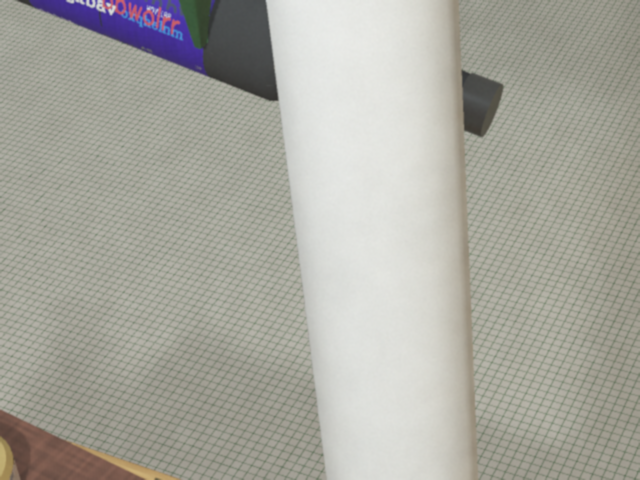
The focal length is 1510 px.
- more distant: pixel <393, 265> or pixel <3, 468>: pixel <3, 468>
- pixel <132, 267> to pixel <366, 306> straight line (cm): 208.9
- sensor-to-pixel <132, 267> distance (cm): 257.6
